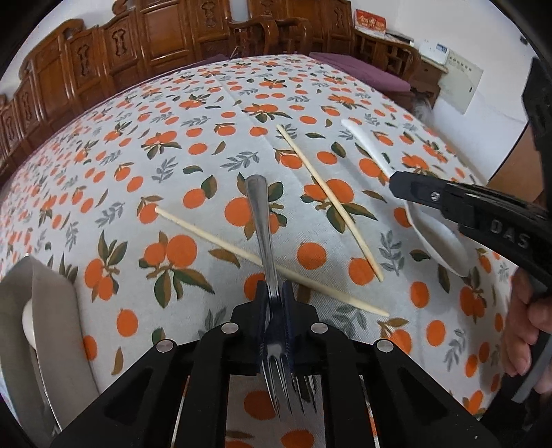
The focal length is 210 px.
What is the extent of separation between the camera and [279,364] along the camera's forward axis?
106 mm

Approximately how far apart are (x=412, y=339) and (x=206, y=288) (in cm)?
14.7

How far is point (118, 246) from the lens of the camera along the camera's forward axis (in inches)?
5.59

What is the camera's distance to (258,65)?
37.3 cm

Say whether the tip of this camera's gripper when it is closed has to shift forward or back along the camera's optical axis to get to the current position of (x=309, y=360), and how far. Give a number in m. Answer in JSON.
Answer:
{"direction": "back", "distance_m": 0.065}

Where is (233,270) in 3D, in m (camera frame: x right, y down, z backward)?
(-0.028, 0.024, -0.137)

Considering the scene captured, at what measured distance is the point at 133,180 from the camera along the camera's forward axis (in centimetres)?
17.9

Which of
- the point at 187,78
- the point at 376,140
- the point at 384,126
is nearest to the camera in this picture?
the point at 376,140

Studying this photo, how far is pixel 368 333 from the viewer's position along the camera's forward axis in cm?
11.7

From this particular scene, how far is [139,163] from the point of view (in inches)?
7.59

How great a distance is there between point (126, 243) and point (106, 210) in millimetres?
58

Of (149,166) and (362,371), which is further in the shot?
(149,166)

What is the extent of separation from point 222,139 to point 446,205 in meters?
0.21

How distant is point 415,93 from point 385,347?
1.67 m

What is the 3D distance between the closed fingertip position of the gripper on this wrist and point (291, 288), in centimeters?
2.1

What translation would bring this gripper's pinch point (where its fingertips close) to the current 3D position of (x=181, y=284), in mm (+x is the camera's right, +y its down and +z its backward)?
(-63, -1, 0)

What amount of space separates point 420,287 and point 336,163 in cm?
13.7

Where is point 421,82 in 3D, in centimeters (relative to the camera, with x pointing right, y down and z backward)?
(94.2, -98.6, -85.3)

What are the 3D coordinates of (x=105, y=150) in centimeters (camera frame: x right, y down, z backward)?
(-24.4, -12.0, -21.3)

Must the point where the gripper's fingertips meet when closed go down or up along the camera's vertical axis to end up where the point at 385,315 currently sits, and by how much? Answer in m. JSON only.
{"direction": "down", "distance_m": 0.020}

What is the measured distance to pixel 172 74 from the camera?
0.38 meters

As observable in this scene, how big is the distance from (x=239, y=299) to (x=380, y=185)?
160 millimetres

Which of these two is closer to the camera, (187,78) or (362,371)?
(362,371)

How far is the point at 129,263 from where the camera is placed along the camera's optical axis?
0.14m

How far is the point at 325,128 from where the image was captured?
227mm

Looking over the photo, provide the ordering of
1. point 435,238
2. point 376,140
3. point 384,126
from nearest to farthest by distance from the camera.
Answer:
point 435,238 → point 376,140 → point 384,126

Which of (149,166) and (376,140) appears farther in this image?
(376,140)
